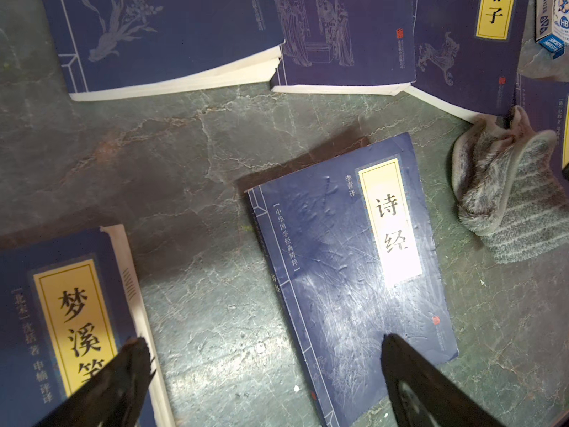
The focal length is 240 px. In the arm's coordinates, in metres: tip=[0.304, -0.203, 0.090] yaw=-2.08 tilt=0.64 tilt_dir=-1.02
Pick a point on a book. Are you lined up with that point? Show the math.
Book: pixel (341, 215)
Where the gripper would land if lowered straight down: (228, 297)
Offset right in the image ≈ 0.087 m
Offset up in the image ≈ 0.055 m
Image right, in the arm's axes = (cos(yaw), sin(yaw)) = (cos(-2.08), sin(-2.08)) = (-0.487, -0.873)
Image up, in the arm's axes = (-sin(yaw), cos(yaw)) = (0.873, -0.487)
Move = offset right × image right + offset up × image up = 0.087 × (-0.487, -0.873) + 0.055 × (0.873, -0.487) = (0.006, -0.103) m
Goal = tip + move = (0.304, -0.203) + (0.006, -0.103) = (0.310, -0.306) m
Distance to move = √(0.006² + (-0.103)²) = 0.103 m
Lined up (within 0.02 m)? 0.103 ≥ 0.02, so no
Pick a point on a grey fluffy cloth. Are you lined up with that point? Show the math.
Grey fluffy cloth: pixel (516, 209)
Where the gripper would land if lowered straight down: (228, 297)
Offset right in the image ≈ 0.269 m
Offset up in the image ≈ 0.062 m
Image right, in the arm's axes = (cos(yaw), sin(yaw)) = (cos(-2.08), sin(-2.08)) = (-0.487, -0.873)
Image up, in the arm's axes = (-sin(yaw), cos(yaw)) = (0.873, -0.487)
Move = offset right × image right + offset up × image up = 0.269 × (-0.487, -0.873) + 0.062 × (0.873, -0.487) = (-0.077, -0.265) m
Goal = tip + move = (0.304, -0.203) + (-0.077, -0.265) = (0.227, -0.468) m
Distance to move = √((-0.077)² + (-0.265)²) = 0.276 m
Lined up (within 0.02 m)? 0.276 ≥ 0.02, so no
